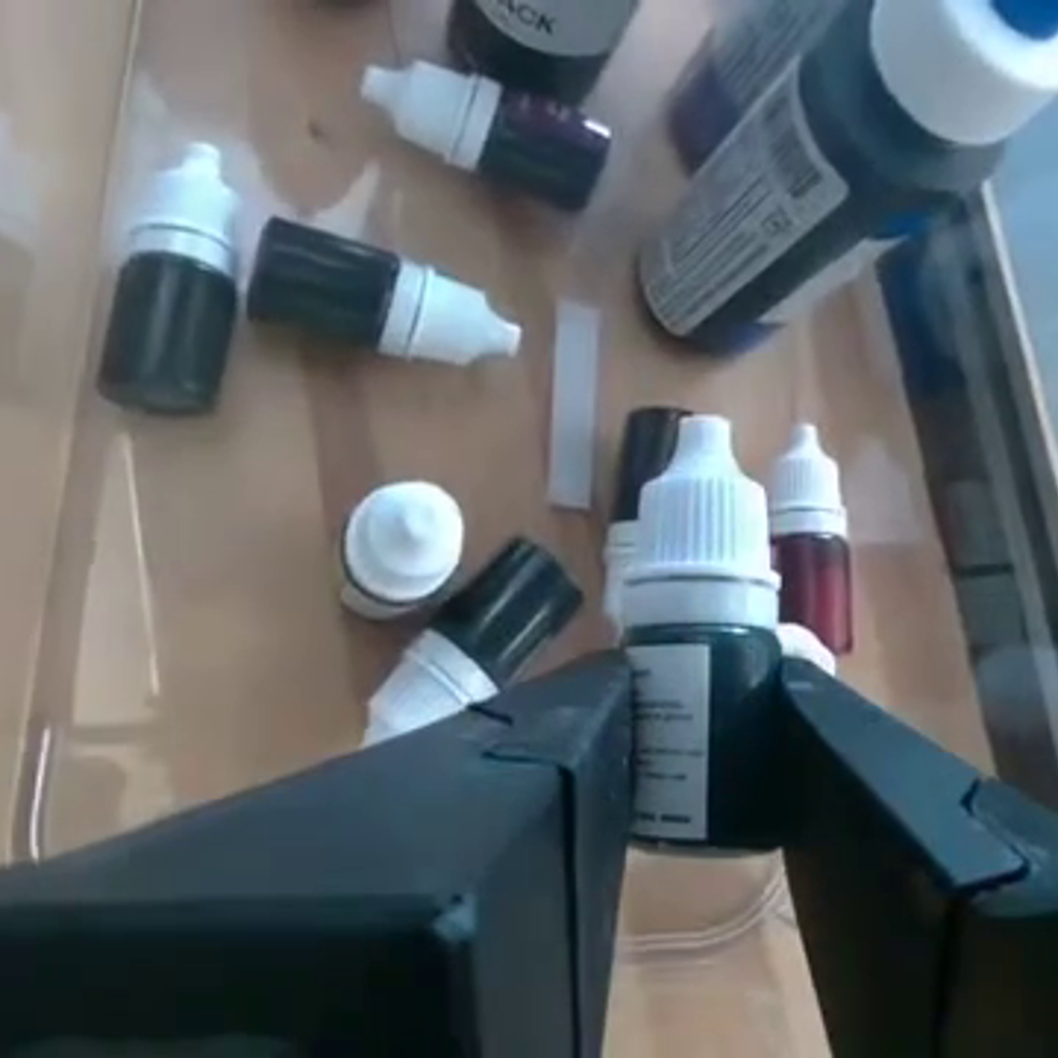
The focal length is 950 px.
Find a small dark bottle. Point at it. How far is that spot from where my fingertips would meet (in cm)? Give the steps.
Where the fingertips would meet: at (711, 694), depth: about 10.9 cm
Small dark bottle: at (177, 292), depth: about 16.3 cm
Forward = object depth - fingertip depth = 16.3 - 10.9 = 5.4 cm
Right of the fingertips: about -8.7 cm
Down from the fingertips: about -6.0 cm
Total distance = sqrt(forward^2 + right^2 + down^2) = sqrt(5.4^2 + (-8.7)^2 + (-6.0)^2) = 11.9 cm
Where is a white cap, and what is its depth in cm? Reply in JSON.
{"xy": [974, 57], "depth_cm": 13.1}
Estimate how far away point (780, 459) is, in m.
0.21
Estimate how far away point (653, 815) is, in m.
0.10
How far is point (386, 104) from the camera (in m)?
0.19
